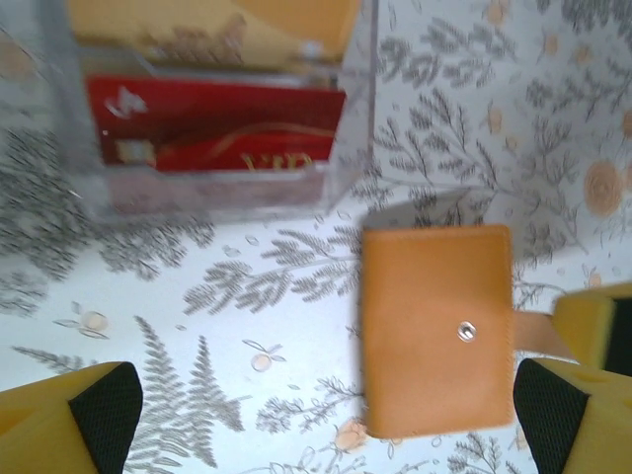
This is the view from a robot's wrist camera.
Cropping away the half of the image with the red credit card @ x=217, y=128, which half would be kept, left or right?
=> Right.
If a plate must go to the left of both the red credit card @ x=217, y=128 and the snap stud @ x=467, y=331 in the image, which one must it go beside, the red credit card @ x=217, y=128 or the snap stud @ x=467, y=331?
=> The red credit card.
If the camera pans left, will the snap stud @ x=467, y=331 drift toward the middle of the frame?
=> No.
